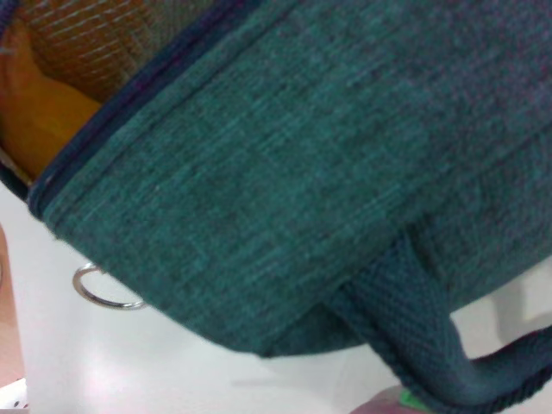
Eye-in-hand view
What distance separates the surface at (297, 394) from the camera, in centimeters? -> Approx. 25.3 centimetres
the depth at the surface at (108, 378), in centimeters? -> Approx. 27.8 centimetres
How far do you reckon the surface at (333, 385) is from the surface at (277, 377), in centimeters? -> Approx. 2.8 centimetres
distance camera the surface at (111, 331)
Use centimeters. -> Approx. 28.6 centimetres
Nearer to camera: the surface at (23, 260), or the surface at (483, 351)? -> The surface at (483, 351)
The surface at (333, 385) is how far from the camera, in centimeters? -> Approx. 25.1 centimetres
